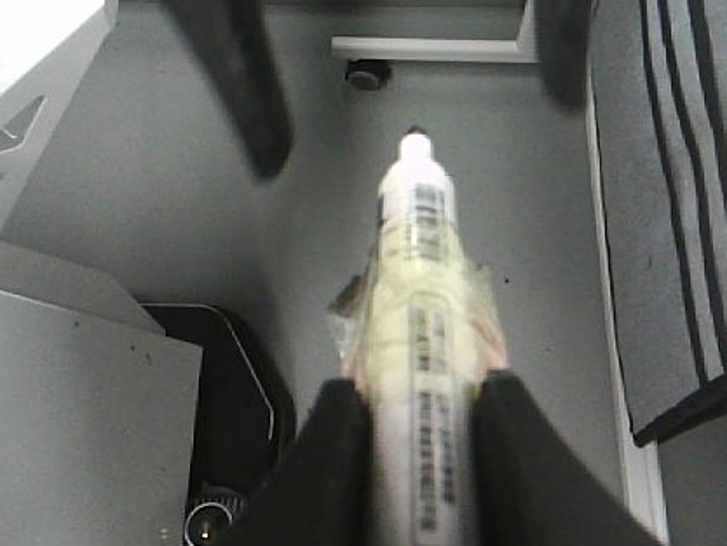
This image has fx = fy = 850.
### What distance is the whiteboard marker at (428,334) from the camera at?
Roughly 11.8 centimetres from the viewpoint.

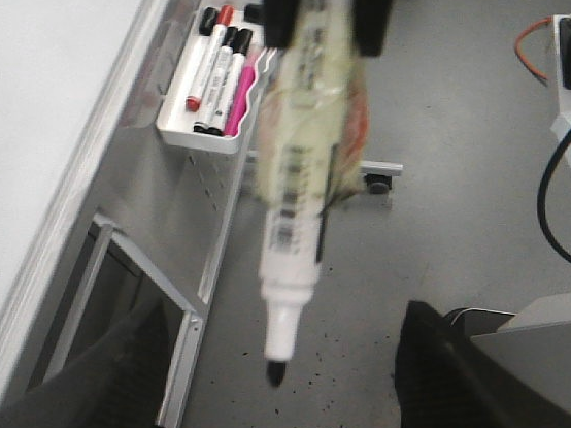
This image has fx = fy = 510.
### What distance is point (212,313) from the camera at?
Roughly 110.7 centimetres from the viewpoint.

